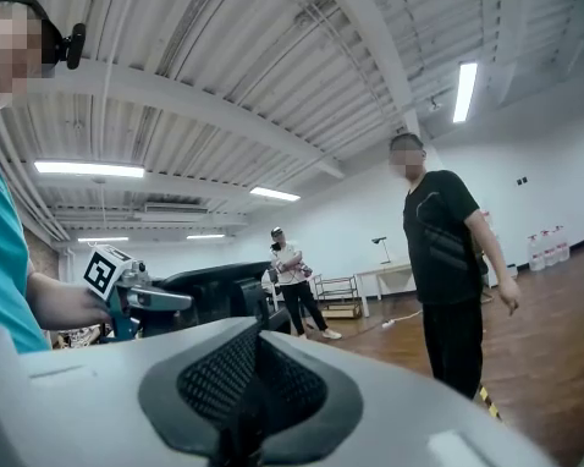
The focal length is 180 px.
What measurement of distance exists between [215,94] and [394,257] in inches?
157.72

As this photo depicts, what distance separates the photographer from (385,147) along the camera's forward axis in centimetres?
370.9

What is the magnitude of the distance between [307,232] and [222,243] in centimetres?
260.7

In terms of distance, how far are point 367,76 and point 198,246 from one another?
540.3 centimetres

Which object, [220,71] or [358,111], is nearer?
[220,71]

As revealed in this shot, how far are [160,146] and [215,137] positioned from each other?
0.83m

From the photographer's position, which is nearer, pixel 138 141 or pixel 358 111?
pixel 138 141

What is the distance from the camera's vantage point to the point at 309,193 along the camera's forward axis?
14.976 ft

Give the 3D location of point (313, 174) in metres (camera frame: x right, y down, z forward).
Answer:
(0.531, -1.399, 4.391)

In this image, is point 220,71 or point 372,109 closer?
point 220,71

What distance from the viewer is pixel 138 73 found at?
1058 millimetres

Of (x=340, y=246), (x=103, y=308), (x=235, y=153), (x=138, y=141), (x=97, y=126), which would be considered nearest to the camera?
(x=103, y=308)

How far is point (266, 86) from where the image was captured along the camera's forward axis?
6.504 feet

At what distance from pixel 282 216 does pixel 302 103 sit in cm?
289.6

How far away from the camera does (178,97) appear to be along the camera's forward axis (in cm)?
141.6

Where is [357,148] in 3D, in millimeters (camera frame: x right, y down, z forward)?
(1485, -1831, 3914)

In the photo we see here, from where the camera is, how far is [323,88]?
2.28 meters

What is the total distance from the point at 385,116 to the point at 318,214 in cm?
247.5

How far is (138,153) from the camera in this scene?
2047mm

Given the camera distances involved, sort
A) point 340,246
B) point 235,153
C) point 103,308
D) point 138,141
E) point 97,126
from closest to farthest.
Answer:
point 103,308, point 97,126, point 138,141, point 235,153, point 340,246

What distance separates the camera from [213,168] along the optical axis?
118.99 inches

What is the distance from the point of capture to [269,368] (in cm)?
9.5

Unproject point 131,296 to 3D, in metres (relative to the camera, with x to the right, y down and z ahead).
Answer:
(-0.234, 0.100, 0.212)
